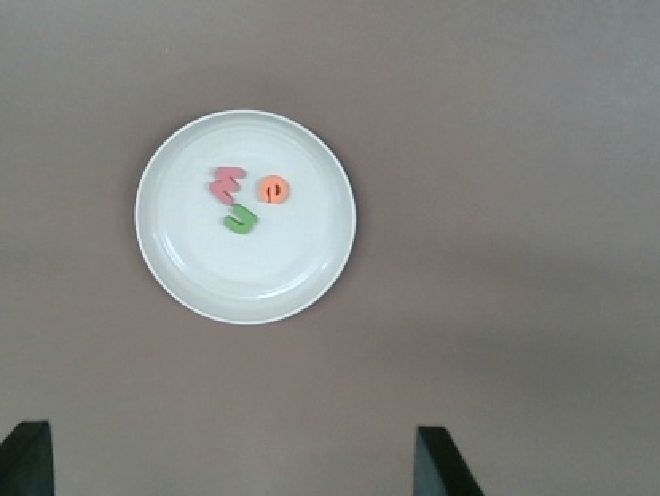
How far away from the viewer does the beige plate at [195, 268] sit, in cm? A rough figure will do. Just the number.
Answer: 58
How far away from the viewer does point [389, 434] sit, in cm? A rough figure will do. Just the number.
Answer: 64
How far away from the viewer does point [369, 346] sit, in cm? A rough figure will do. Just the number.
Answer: 62
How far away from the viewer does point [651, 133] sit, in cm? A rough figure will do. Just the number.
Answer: 57
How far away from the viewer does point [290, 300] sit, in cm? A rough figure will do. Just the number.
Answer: 59
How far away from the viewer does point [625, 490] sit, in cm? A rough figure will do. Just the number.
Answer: 67
